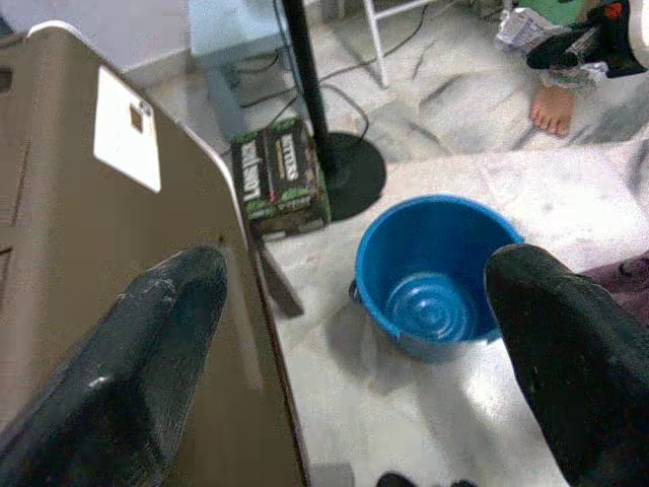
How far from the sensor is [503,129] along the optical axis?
1.06 meters

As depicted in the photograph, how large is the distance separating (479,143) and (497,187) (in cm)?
14.1

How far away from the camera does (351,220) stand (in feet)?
3.25

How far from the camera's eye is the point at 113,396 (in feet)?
0.19

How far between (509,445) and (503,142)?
703 millimetres

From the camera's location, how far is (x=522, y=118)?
1073 mm

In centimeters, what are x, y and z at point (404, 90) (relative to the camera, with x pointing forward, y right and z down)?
(118.0, 22.2, -43.6)

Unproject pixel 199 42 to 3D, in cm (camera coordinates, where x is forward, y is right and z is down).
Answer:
(100.8, -31.1, -49.3)

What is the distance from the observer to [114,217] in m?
0.24

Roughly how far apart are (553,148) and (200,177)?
952 millimetres

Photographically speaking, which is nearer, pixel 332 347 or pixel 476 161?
pixel 332 347

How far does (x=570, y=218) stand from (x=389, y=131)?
491mm

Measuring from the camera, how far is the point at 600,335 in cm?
6.4

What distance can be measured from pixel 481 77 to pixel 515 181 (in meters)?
0.36

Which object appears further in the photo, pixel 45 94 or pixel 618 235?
pixel 618 235

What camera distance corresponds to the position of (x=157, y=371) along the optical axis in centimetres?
6.6

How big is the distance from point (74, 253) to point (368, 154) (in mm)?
919

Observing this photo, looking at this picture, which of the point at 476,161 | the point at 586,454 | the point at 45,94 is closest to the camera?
the point at 586,454

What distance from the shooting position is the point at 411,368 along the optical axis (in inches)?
32.04

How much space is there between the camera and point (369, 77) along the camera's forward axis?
1228mm

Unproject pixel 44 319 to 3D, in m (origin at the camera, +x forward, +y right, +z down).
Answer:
(0.176, -0.120, 0.032)

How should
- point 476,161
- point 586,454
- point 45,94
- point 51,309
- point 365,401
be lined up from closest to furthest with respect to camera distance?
point 586,454
point 51,309
point 45,94
point 365,401
point 476,161

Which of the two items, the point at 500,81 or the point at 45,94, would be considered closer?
the point at 45,94
